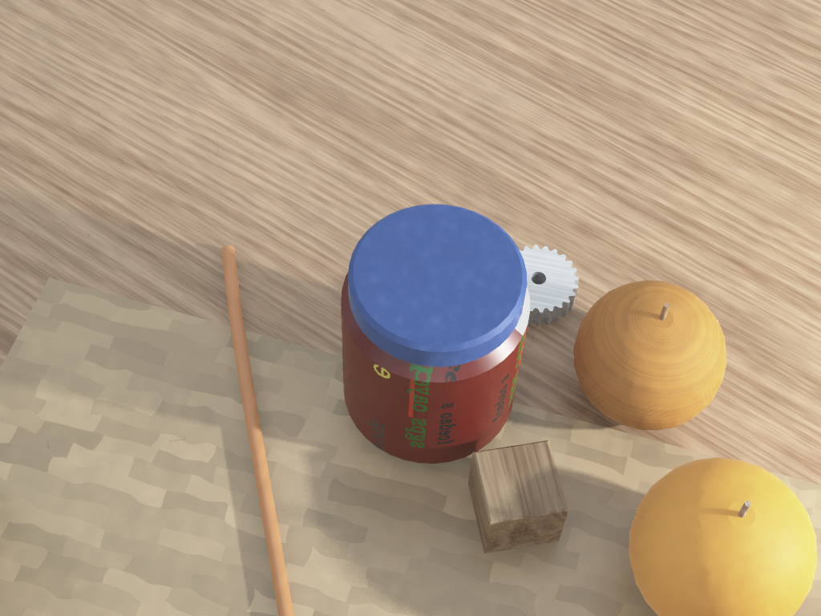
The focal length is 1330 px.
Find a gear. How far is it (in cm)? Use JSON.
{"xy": [549, 285], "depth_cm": 62.7}
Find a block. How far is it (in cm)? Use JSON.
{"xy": [517, 496], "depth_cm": 54.5}
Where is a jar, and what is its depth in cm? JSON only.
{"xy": [433, 332], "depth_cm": 51.1}
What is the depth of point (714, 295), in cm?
64.2
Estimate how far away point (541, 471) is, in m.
0.552
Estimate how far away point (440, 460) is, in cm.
58.1
